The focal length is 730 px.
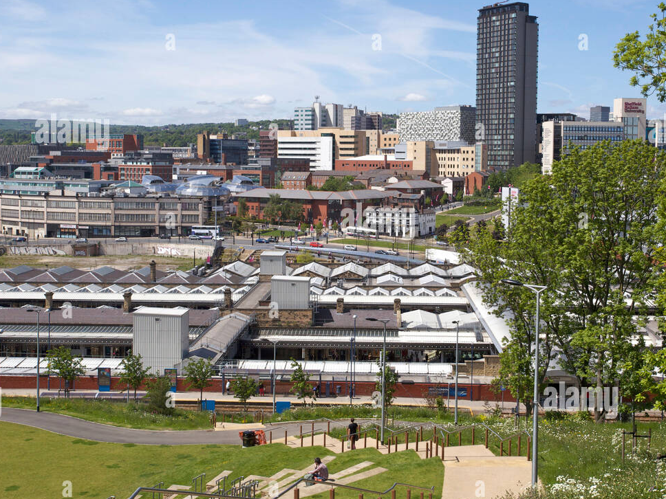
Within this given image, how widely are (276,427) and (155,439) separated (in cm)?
480

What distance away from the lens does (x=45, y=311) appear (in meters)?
51.4

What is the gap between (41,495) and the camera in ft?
72.2

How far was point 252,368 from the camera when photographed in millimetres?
39968

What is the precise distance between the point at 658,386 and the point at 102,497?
15768mm

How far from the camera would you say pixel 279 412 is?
34.8m

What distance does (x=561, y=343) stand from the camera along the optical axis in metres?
26.6

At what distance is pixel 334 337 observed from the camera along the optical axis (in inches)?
1750

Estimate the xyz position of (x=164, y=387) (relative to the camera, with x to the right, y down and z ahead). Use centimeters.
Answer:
(-767, 631, 3369)

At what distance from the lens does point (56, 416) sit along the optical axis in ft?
108

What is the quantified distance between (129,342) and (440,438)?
78.8 ft

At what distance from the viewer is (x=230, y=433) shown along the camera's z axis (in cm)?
3032

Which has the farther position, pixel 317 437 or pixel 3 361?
pixel 3 361

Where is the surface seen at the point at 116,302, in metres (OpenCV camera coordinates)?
(-16.83, 4.17, 57.76)

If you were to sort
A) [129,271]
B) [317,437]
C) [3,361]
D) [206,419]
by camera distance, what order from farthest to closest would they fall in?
[129,271] → [3,361] → [206,419] → [317,437]

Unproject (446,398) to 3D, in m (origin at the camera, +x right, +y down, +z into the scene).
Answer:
(5.90, 7.76, 37.26)

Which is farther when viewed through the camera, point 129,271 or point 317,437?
point 129,271

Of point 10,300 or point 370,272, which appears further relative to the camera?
point 370,272

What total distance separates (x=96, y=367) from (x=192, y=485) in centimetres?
2215

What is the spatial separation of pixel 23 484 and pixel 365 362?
2203 centimetres

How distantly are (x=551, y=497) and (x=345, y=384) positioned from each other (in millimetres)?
25626

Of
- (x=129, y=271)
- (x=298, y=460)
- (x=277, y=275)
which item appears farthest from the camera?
(x=129, y=271)

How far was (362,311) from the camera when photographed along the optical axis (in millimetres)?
51723
